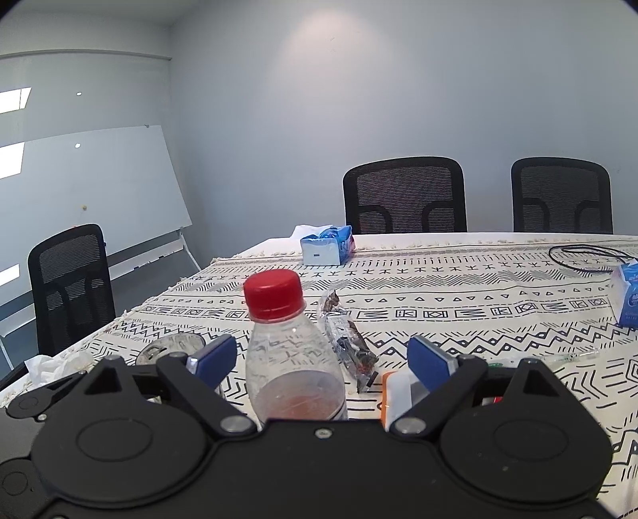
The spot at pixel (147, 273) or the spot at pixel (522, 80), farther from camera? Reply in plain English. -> That would be the spot at pixel (147, 273).
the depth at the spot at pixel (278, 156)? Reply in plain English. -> The spot at pixel (278, 156) sits about 198 cm away.
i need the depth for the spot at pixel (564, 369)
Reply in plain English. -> 25 cm or so.
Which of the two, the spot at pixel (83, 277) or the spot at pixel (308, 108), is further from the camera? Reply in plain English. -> I'd go with the spot at pixel (308, 108).
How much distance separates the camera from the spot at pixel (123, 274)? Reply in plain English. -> Approximately 169 cm.
